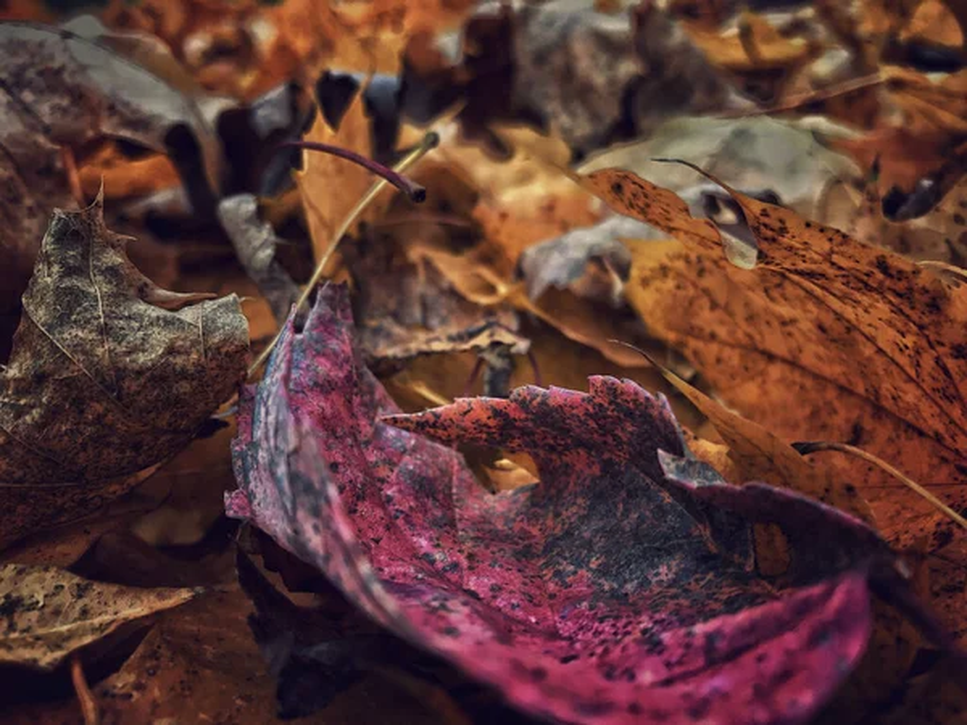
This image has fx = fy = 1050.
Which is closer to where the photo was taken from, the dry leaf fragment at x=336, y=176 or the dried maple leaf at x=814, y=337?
The dried maple leaf.

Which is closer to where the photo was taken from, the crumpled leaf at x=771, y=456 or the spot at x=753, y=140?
The crumpled leaf at x=771, y=456.

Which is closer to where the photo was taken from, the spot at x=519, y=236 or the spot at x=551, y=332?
The spot at x=551, y=332.

